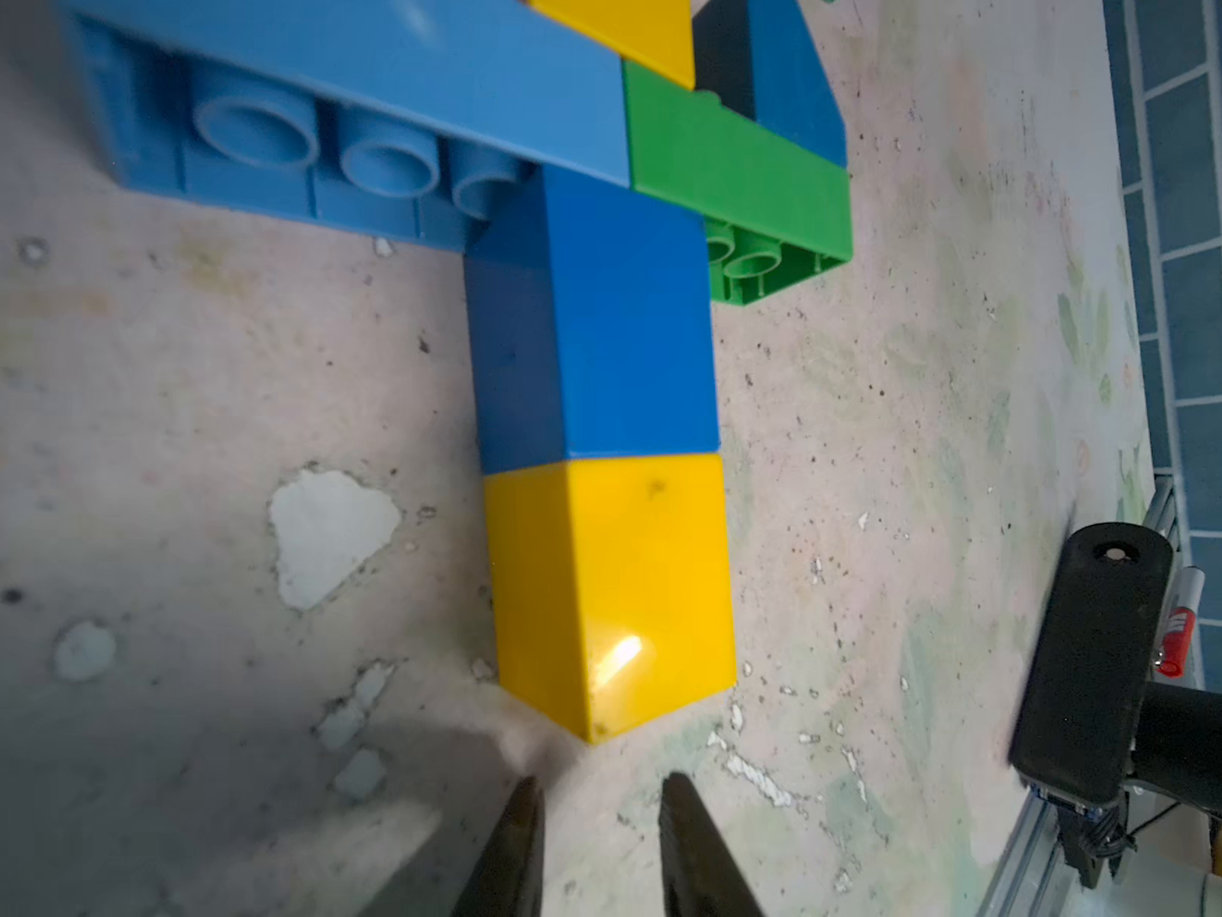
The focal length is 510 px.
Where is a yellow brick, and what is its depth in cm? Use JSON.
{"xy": [607, 533], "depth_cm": 7.8}
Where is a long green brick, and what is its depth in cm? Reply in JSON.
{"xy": [770, 196], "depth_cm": 9.6}
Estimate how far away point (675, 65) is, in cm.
8.3
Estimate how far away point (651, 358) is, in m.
0.083
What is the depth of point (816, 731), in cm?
15.6
